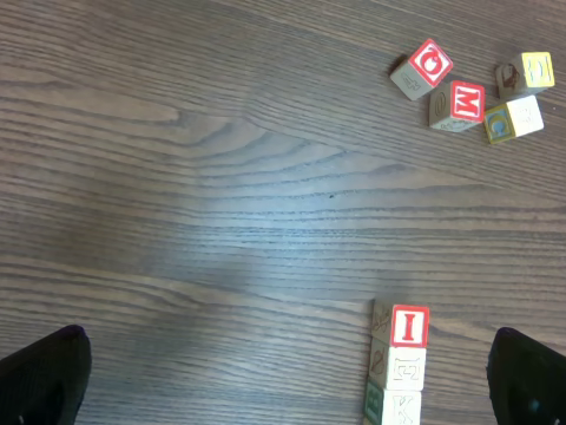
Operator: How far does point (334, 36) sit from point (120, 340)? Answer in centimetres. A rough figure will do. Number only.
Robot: 28
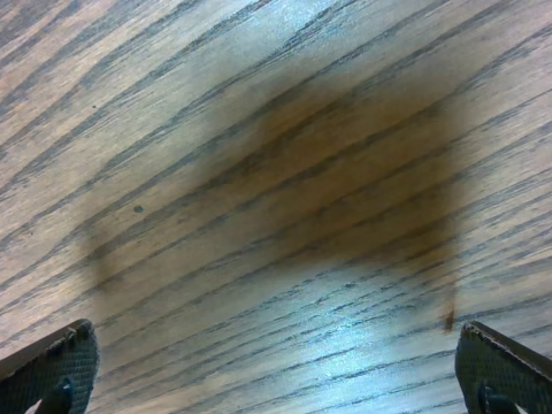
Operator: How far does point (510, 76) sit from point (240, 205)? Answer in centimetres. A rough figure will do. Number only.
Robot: 7
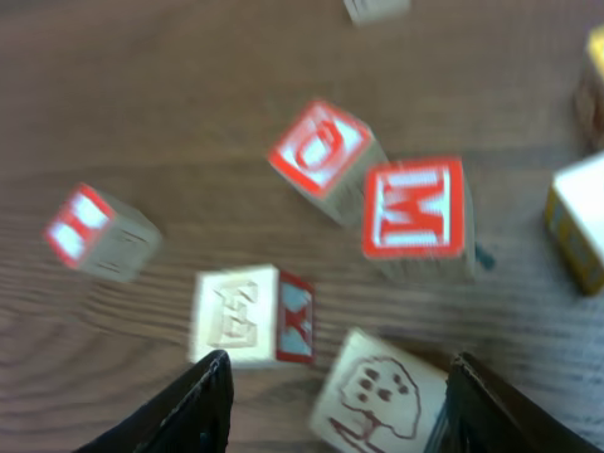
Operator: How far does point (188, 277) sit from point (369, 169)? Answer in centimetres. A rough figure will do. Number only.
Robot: 10
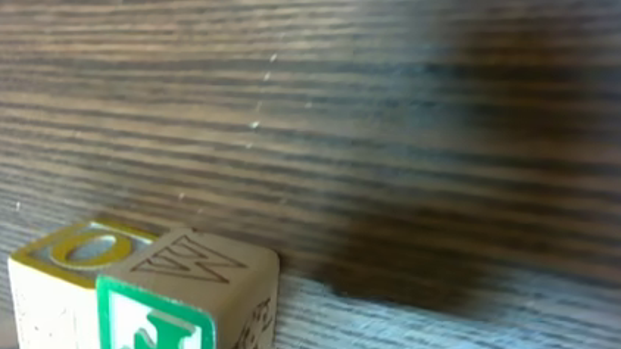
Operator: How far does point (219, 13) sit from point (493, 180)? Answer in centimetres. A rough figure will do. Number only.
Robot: 6
